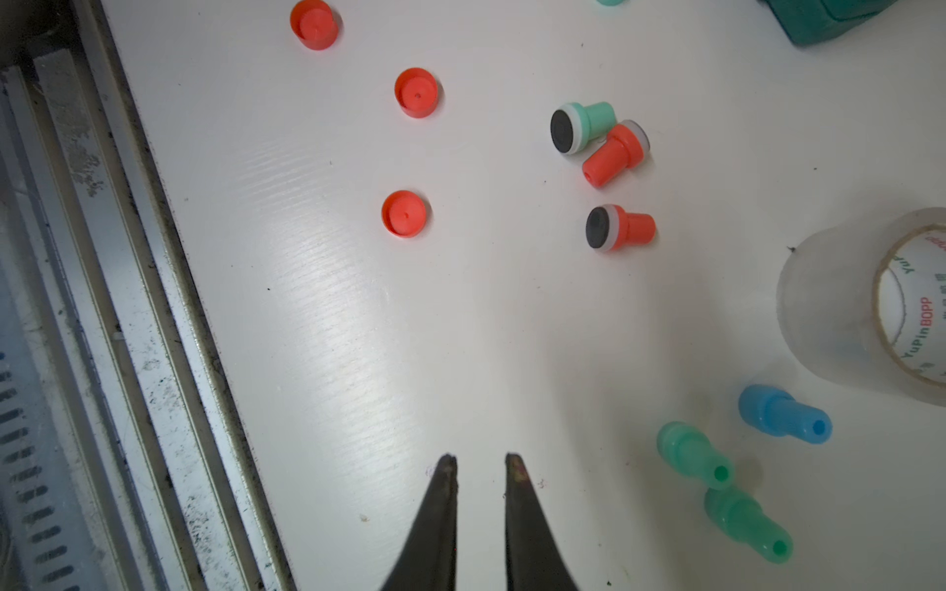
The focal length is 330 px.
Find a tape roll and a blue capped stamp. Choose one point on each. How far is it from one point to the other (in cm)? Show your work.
Tape roll: at (839, 302), depth ≈ 18.0 cm
Blue capped stamp: at (782, 415), depth ≈ 18.6 cm
Difference in the image plane ≈ 6.4 cm
Depth difference = 18.6 - 18.0 = 0.6 cm
Straight-line distance = sqrt(difference in the image plane^2 + depth difference^2) = sqrt(6.4^2 + 0.6^2) = 6.4 cm
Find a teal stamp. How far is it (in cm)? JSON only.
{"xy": [583, 126], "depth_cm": 19.3}
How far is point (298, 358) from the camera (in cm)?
20.0
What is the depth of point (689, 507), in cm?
21.0
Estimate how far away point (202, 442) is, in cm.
19.6
